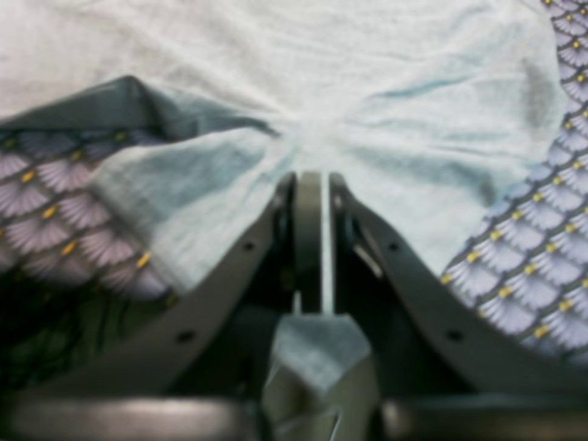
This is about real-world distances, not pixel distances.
<question>From the point at (559, 302), how far is the point at (348, 53)? Tell me briefly.</question>
<answer>Straight-line distance, the point at (559, 302) to the point at (348, 53): 24.0cm.</answer>
<question>i need the depth for the point at (294, 353)
Answer in a sentence.</question>
<answer>From the lens, the point at (294, 353) is about 19.1cm away.</answer>
<question>How long would a straight line from the point at (353, 138) to the point at (55, 195) be? Answer in a sentence.</question>
<answer>The straight-line distance between the point at (353, 138) and the point at (55, 195) is 19.2cm.</answer>
<question>How far back from the lens is the point at (173, 198)? Answer in a sentence.</question>
<answer>As far as I can tell, the point at (173, 198) is 20.5cm from the camera.</answer>
<question>Checking: how far is the point at (150, 95) from my camera right now? Answer in a sentence.</question>
<answer>Seen from the camera, the point at (150, 95) lies at a depth of 21.1cm.</answer>
<question>Not the pixel distance, the real one: how far is the point at (173, 198) from the point at (150, 95)? Answer in a sentence.</question>
<answer>From the point at (173, 198) to the point at (150, 95) it is 6.5cm.</answer>
